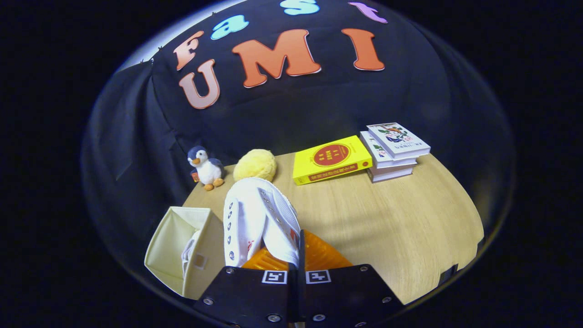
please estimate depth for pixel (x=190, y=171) Roughly 90.4 centimetres from the viewpoint.
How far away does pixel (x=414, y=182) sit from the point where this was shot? 38.6 centimetres or so.
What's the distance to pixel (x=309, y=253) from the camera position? 9.6 centimetres, roughly.
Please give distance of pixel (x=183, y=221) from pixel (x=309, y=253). Best guess: 44.2 centimetres.
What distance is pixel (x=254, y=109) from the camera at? Maybe 67.8 centimetres.
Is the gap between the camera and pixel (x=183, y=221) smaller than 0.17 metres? no
